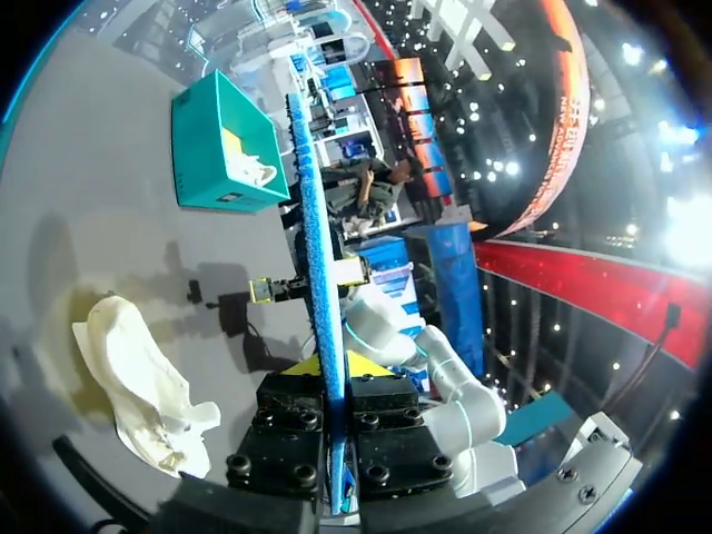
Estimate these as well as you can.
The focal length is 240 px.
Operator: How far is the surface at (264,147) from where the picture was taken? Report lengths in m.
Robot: 0.687 meters.
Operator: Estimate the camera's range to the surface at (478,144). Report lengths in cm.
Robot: 442.2 centimeters.
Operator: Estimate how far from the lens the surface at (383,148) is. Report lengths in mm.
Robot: 5646 millimeters.
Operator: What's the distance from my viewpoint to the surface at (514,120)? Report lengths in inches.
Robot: 126.4 inches.
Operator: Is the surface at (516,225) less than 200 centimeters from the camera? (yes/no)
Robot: No.
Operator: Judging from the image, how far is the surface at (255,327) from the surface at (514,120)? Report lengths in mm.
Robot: 5478 millimeters.
